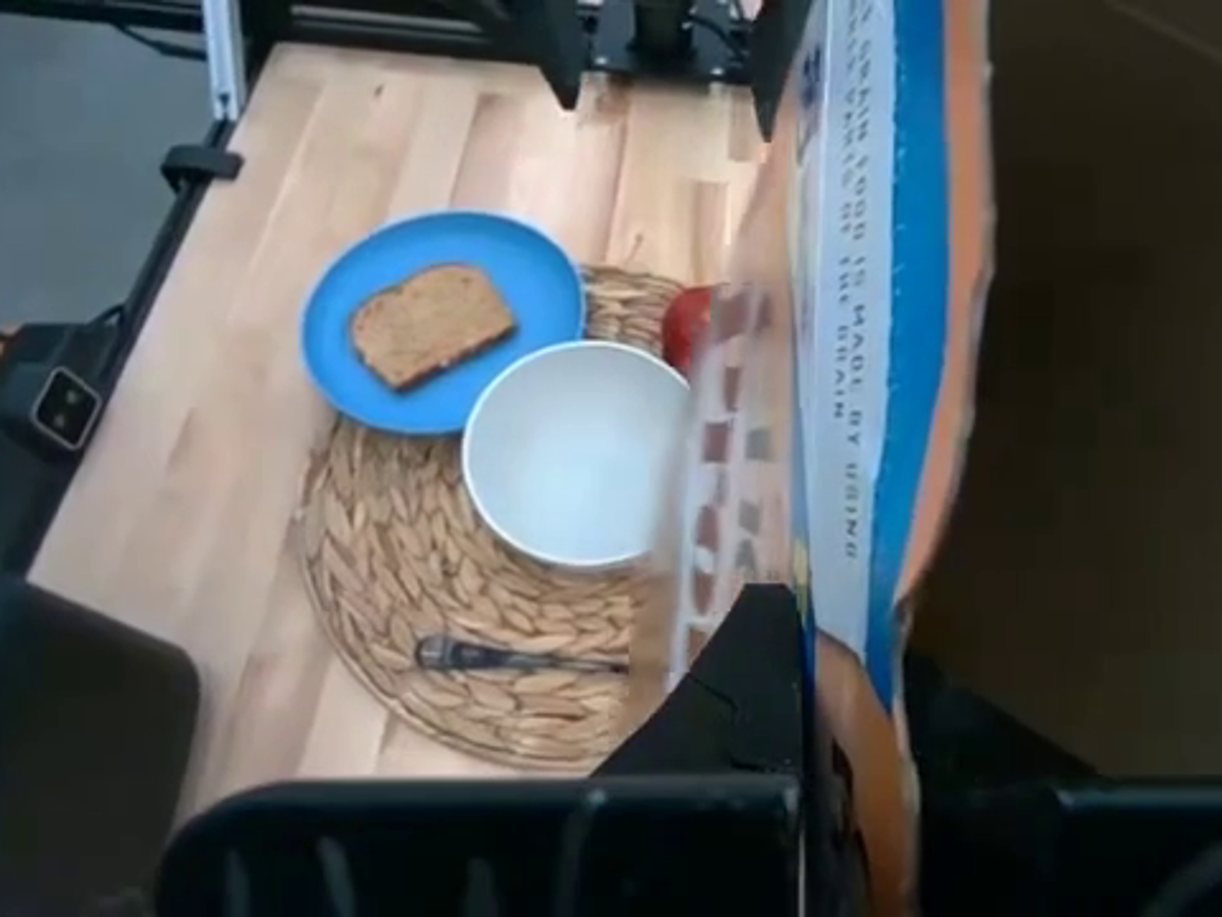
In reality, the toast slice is 11.0 centimetres wide.
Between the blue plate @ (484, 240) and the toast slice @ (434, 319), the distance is 8.1 centimetres.
